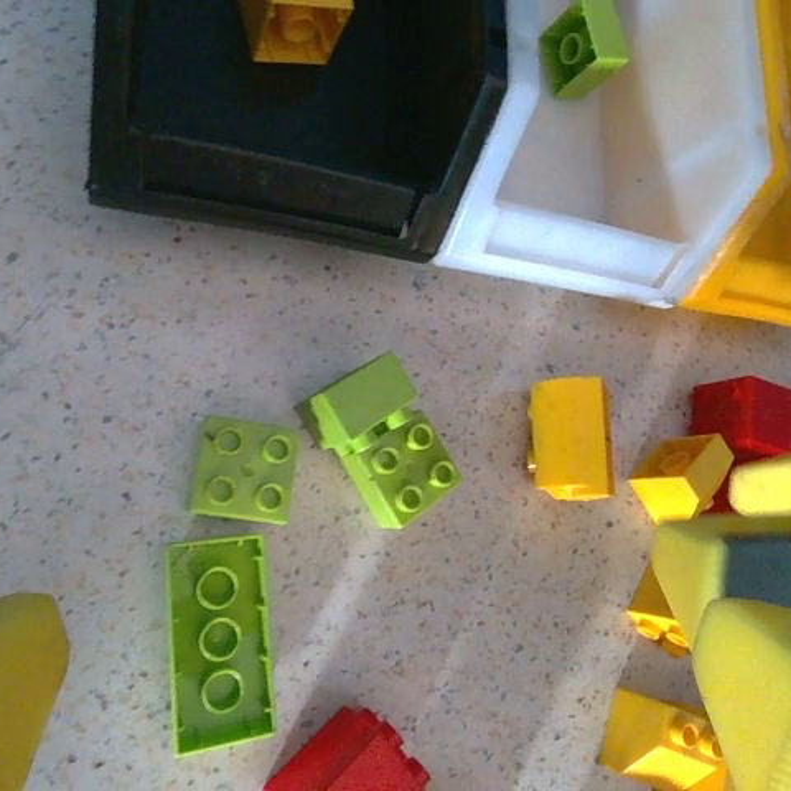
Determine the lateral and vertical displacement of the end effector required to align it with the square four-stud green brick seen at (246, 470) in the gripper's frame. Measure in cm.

left: 4.3 centimetres, then down: 4.3 centimetres

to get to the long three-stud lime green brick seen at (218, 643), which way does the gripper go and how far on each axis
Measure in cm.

left: 5.1 centimetres, then down: 9.1 centimetres, then forward: 7.8 centimetres

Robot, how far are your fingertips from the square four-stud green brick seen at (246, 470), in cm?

12.2 centimetres

